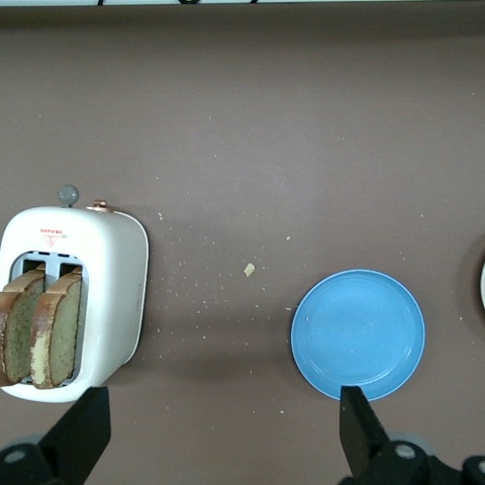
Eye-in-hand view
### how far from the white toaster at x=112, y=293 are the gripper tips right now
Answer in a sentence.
Distance from the claw tips to the white toaster at x=112, y=293 is estimated at 32.0cm.

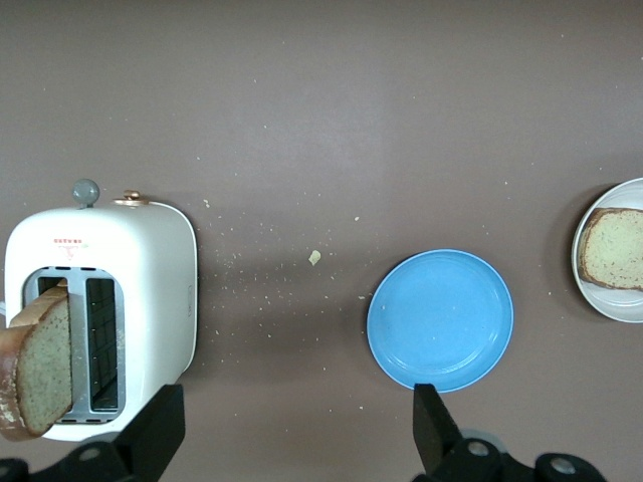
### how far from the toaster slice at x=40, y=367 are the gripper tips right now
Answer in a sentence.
Distance from the claw tips to the toaster slice at x=40, y=367 is estimated at 27.0cm.

